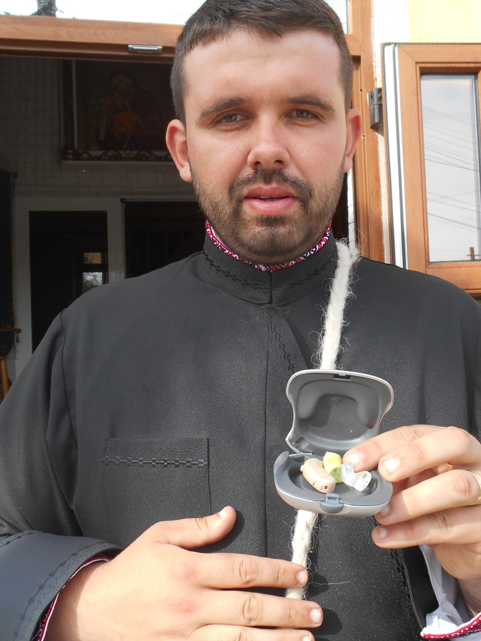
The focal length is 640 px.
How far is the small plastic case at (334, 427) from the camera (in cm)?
42.3
